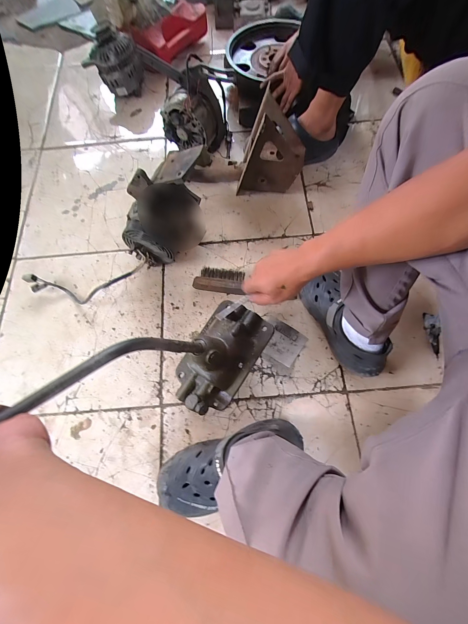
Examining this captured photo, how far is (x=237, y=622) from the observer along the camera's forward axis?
0.083 m

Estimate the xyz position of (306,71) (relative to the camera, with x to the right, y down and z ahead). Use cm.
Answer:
(14.8, -48.9, 53.3)

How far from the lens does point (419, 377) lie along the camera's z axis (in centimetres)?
57.7

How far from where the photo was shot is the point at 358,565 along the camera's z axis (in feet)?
0.422

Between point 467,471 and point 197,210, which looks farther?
point 197,210

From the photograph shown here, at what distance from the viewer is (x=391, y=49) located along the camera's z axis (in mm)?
922

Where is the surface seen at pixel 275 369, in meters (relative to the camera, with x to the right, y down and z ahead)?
(0.094, 0.128, 0.589)

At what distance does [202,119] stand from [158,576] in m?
0.855

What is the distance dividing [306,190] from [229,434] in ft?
2.202

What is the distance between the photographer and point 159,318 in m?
0.636

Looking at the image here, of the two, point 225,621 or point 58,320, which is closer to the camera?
point 225,621

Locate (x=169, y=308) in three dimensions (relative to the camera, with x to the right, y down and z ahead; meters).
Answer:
(-0.160, -0.008, 0.643)

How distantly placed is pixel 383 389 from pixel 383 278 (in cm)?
28.3

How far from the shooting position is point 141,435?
1.809 feet

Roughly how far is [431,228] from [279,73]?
0.713 m

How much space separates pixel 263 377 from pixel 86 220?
648mm

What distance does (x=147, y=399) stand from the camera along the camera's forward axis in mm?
573

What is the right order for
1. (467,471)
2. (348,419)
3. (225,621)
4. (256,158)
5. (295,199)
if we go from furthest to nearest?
(295,199), (256,158), (348,419), (467,471), (225,621)

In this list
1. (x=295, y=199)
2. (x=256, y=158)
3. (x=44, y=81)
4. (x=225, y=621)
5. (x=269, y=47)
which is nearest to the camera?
(x=225, y=621)

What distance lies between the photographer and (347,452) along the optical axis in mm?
529

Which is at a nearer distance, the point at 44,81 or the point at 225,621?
the point at 225,621

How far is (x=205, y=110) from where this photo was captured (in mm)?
693

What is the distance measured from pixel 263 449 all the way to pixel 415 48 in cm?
97.1
